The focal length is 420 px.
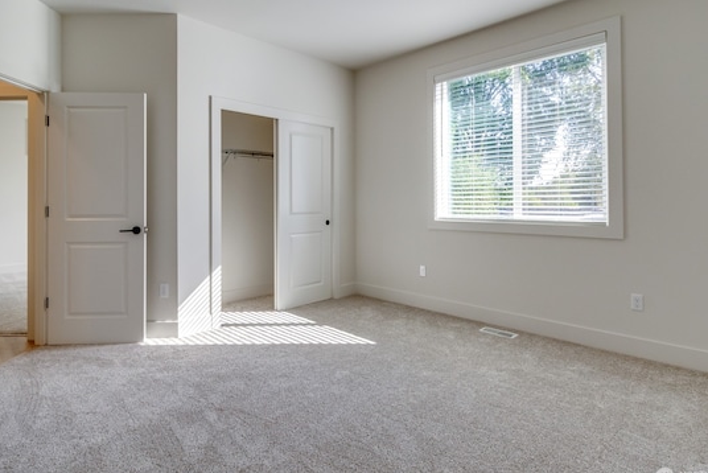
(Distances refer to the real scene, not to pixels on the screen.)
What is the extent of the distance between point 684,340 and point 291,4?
12.7ft

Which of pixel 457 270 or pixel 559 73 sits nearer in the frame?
pixel 559 73

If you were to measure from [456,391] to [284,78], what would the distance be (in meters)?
3.47

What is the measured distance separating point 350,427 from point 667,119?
9.90ft

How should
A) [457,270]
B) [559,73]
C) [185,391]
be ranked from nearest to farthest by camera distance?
[185,391] → [559,73] → [457,270]

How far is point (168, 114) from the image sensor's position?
3.55m

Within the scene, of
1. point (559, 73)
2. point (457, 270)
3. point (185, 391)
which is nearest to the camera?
point (185, 391)

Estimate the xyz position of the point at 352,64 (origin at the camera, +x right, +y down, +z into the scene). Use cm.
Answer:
(-3, -206, 500)

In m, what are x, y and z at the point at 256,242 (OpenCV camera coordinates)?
(-1.26, 0.07, 5.40)

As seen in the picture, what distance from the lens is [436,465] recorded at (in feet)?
6.28

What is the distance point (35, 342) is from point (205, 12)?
10.3ft

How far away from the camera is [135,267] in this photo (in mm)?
3430

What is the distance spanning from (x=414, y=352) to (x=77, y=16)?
3.95 meters

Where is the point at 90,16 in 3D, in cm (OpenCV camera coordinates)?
(-226, -188, 343)

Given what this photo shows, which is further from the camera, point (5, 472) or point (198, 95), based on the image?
point (198, 95)

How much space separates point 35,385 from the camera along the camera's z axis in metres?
2.62

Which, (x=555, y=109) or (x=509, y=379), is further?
(x=555, y=109)

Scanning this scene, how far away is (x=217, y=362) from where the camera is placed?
10.1 feet

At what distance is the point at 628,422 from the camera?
2.35 m

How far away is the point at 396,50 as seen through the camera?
456 centimetres

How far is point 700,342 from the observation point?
309 cm

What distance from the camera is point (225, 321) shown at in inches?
165

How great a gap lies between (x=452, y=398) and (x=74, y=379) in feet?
7.88
